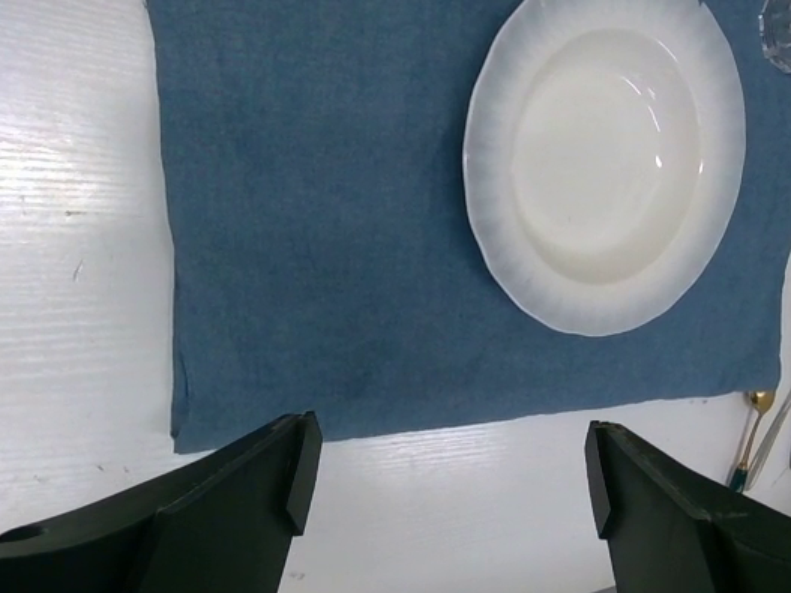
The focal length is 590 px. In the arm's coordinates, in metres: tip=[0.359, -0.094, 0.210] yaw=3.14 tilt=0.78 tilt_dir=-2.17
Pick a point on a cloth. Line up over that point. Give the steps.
Cloth: at (338, 293)
Where the gripper would land: (287, 313)
Offset right in the image ≈ 0.028 m
Offset up in the image ≈ 0.008 m
Image right, in the arm's axes = (cos(yaw), sin(yaw)) = (cos(3.14), sin(3.14)) = (-1.000, 0.002)
Image up, in the arm's axes = (-sin(yaw), cos(yaw)) = (-0.002, -1.000)
Move = offset right * image right + offset up * image up = 0.028 * (-1.000, 0.002) + 0.008 * (-0.002, -1.000) = (-0.028, -0.008) m
New position = tip + move = (0.359, -0.094) + (-0.028, -0.008) = (0.331, -0.102) m
Distance to move = sqrt((-0.028)^2 + (-0.008)^2) = 0.029 m
Already lined up (within 0.02 m)? 0.029 >= 0.02, so no
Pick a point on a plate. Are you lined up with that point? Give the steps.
Plate: at (604, 146)
Where the gripper would land: (287, 313)
Offset right in the image ≈ 0.200 m
Offset up in the image ≈ 0.092 m
Image right, in the arm's axes = (cos(yaw), sin(yaw)) = (cos(3.14), sin(3.14)) = (-1.000, 0.002)
Image up, in the arm's axes = (-sin(yaw), cos(yaw)) = (-0.002, -1.000)
Move = offset right * image right + offset up * image up = 0.200 * (-1.000, 0.002) + 0.092 * (-0.002, -1.000) = (-0.200, -0.092) m
New position = tip + move = (0.359, -0.094) + (-0.200, -0.092) = (0.159, -0.186) m
Distance to move = sqrt((-0.200)^2 + (-0.092)^2) = 0.220 m
Lined up (within 0.02 m)? 0.220 >= 0.02, so no
